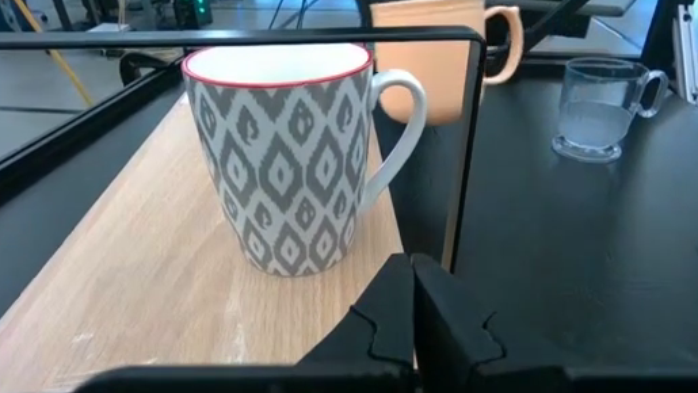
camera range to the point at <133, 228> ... 28.0cm.
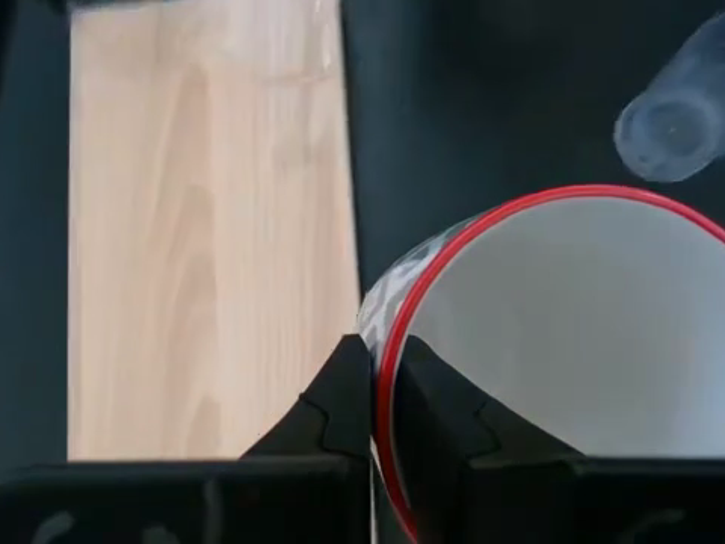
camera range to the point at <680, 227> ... 10.8cm.
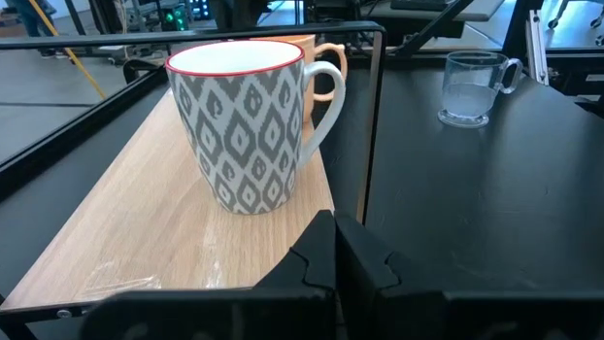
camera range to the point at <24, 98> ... 306.2cm.
